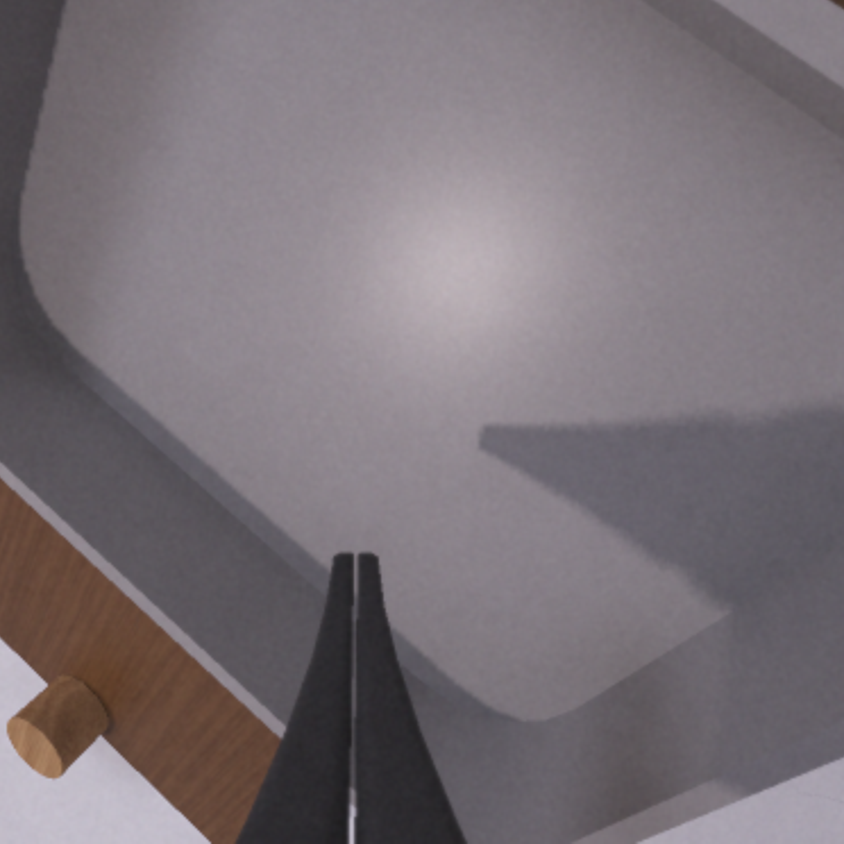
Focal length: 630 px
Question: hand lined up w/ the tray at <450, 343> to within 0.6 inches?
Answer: no

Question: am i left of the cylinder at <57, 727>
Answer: no

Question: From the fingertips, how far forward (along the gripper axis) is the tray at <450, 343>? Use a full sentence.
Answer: Measured along the approach axis, the fingertips are short of the tray at <450, 343> by 1.9 inches.

